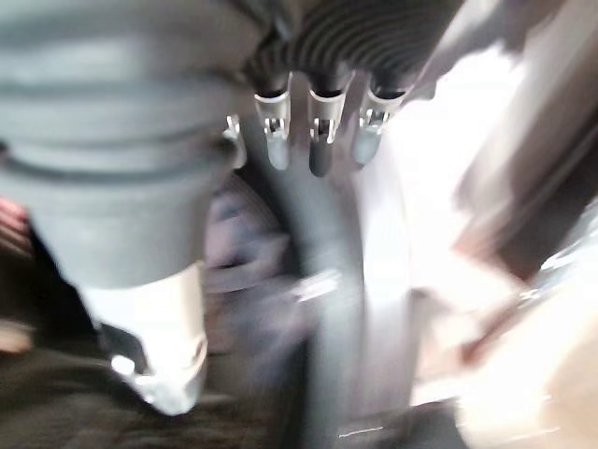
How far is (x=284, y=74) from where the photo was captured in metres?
0.081

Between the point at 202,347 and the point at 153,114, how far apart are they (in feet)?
0.337

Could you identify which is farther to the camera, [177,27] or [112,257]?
[112,257]

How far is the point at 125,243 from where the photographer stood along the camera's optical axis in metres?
0.074

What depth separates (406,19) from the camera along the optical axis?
60 millimetres

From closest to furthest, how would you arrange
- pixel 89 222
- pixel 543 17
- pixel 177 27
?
pixel 177 27 < pixel 89 222 < pixel 543 17

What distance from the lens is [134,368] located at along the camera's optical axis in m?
0.110

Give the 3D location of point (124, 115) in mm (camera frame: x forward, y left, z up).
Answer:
(54, 29, 22)

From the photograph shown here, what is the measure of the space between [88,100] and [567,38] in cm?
30.9

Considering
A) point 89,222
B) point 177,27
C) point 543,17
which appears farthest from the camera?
point 543,17

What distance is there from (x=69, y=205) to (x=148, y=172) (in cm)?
1.8

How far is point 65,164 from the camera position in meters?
0.060

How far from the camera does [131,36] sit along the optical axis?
0.147 ft

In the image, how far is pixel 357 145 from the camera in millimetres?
149

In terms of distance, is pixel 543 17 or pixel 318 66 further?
pixel 543 17

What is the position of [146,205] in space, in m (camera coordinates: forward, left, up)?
(0.068, 0.032, 0.008)

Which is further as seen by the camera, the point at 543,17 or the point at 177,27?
the point at 543,17

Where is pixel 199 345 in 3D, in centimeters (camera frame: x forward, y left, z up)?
(12.5, 3.6, -4.5)

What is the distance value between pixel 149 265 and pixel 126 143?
35 mm

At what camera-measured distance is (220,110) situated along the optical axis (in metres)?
0.063

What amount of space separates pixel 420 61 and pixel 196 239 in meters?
0.076

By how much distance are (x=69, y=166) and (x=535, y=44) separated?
29.9 cm

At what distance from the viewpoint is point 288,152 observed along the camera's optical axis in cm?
16.0
